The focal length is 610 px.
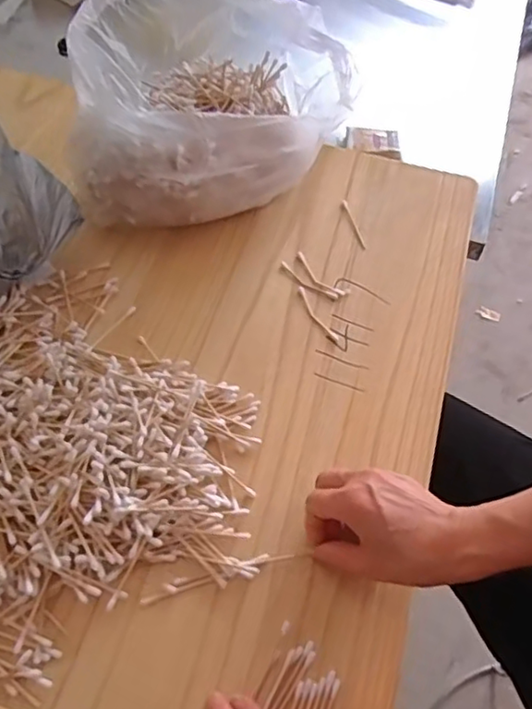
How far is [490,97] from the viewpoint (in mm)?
1073

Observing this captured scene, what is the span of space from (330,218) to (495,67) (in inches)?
24.35

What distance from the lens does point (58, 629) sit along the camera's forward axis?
1.431ft

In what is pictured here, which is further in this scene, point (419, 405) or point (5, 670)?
point (419, 405)

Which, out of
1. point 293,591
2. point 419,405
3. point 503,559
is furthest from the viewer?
point 419,405

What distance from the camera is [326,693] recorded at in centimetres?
41.9

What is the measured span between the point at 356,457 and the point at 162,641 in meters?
0.202

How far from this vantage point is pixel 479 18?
0.979 m

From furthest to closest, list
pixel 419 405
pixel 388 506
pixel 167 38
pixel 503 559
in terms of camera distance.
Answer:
pixel 167 38, pixel 419 405, pixel 388 506, pixel 503 559

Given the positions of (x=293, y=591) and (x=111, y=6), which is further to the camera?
(x=111, y=6)

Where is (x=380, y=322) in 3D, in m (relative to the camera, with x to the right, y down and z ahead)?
(0.109, -0.031, 0.581)

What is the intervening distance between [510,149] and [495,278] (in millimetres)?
399

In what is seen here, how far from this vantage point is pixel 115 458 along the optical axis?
0.462 meters

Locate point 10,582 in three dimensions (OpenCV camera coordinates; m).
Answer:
(-0.182, 0.162, 0.444)

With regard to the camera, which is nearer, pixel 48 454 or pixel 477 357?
pixel 48 454

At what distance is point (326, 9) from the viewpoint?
1021 millimetres

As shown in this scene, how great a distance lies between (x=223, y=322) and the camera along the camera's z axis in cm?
58.4

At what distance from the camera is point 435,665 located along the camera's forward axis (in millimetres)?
872

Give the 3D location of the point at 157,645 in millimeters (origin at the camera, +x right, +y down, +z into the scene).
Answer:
(-75, 202, 431)

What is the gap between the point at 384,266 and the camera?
617 mm

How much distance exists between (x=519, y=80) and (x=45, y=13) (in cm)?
117.3

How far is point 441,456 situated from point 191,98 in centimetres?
40.2

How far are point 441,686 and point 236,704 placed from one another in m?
0.575
